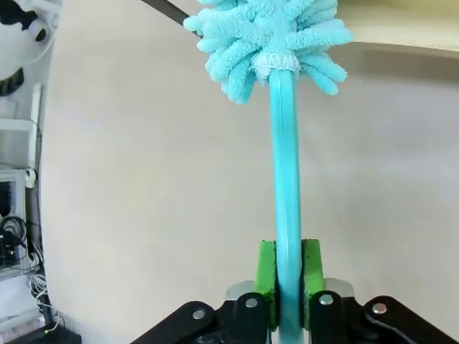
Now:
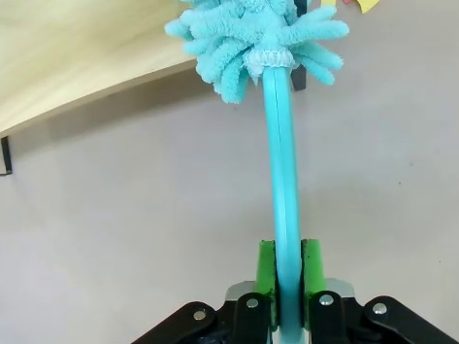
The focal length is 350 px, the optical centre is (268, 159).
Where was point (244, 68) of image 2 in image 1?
moved
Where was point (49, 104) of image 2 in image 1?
out of view
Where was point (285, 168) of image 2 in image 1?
moved
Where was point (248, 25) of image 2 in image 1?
moved
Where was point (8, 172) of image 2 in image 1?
hidden
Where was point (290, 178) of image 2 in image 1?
moved
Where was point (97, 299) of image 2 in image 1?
[347, 263]
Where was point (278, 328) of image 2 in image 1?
moved
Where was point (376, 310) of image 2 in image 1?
on the gripper
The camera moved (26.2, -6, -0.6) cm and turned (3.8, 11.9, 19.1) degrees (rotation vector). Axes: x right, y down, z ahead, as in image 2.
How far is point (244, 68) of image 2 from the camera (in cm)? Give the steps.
Same point in image 1: it moved, so can't triangulate
Depth by eye ≈ 13.7 cm
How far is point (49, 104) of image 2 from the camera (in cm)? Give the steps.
Same point in image 1: out of view, so can't triangulate
Depth by eye ≈ 20.7 cm
